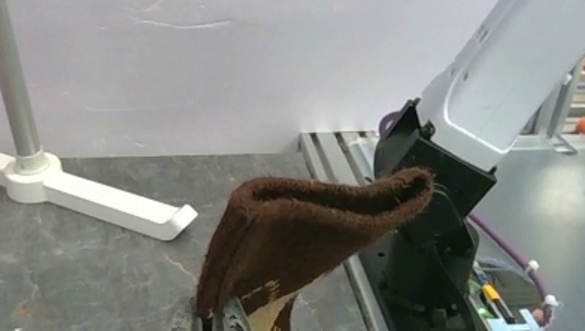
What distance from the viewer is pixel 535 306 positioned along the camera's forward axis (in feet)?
1.752

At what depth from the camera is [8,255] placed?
1.764 ft

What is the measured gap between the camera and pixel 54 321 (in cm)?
46.9

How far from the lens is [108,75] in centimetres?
70.6

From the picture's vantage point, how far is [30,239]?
562mm

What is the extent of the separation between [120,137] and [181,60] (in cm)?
11.6

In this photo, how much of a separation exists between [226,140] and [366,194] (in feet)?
2.093

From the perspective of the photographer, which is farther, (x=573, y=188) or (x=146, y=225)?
(x=573, y=188)

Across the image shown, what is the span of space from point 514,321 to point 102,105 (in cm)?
47.8

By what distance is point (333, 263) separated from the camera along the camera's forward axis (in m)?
0.146

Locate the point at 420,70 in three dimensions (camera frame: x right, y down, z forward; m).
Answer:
(0.143, -0.107, 0.778)

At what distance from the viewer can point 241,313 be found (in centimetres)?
12.6

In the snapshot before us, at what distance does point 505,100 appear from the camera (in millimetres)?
422

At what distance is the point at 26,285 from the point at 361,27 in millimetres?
450

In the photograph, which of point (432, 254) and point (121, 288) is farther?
point (121, 288)

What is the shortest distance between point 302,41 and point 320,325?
1.159 feet

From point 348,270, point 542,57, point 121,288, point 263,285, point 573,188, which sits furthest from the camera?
point 573,188

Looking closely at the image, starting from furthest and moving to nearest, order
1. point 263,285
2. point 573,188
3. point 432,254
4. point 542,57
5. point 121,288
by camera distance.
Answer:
point 573,188, point 121,288, point 432,254, point 542,57, point 263,285

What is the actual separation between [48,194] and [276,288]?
1.728ft

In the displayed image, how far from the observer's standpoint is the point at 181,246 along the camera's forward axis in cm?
57.1

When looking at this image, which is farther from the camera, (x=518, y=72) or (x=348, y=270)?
(x=348, y=270)

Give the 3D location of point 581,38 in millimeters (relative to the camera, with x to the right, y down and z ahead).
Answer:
(164, -72, 399)

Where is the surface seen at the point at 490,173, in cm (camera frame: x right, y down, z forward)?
(12.8, 0.7, 44.5)
